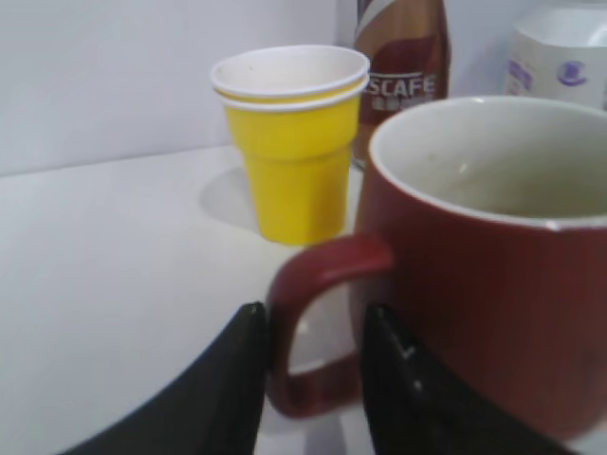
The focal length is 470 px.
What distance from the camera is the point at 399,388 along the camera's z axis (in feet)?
0.272

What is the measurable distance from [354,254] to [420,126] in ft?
0.187

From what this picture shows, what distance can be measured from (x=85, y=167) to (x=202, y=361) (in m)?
0.285

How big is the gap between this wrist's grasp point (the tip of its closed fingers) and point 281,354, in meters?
0.010

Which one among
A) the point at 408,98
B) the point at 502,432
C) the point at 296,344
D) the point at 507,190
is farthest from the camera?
the point at 408,98

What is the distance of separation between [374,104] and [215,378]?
0.211 m

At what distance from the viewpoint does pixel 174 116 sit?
1.093 ft

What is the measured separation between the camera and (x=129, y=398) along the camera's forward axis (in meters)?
0.166

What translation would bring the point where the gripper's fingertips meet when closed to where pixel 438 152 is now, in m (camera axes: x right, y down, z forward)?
(0.041, -0.055, 0.033)

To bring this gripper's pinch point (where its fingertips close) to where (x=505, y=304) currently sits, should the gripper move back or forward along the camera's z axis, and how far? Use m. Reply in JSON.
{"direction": "back", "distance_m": 0.019}

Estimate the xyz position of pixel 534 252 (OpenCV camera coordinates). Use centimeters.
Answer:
(4.6, 0.8, 9.5)

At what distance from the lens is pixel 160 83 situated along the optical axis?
1.049 feet

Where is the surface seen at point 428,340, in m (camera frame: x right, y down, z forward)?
(0.031, 0.032, 0.115)

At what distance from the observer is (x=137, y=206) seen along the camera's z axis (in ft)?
0.920

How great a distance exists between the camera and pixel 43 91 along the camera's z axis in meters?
0.307

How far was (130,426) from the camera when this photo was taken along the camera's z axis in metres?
0.067

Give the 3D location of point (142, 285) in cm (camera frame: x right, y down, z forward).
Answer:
(-7.5, 3.4, 21.8)

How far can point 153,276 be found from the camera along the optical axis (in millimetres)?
223

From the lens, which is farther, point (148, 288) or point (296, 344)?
point (148, 288)

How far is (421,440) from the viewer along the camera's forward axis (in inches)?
2.67

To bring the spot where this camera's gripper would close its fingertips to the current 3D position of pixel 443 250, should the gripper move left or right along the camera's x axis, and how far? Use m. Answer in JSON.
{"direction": "right", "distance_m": 0.028}

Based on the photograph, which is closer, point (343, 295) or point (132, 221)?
point (343, 295)

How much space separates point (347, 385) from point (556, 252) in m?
0.077

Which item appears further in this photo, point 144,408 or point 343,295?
point 343,295

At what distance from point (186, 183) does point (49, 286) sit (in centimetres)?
10.5

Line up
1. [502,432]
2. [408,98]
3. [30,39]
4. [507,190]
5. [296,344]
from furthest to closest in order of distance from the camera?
1. [30,39]
2. [408,98]
3. [296,344]
4. [507,190]
5. [502,432]

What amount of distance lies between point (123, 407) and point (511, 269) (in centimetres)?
13.6
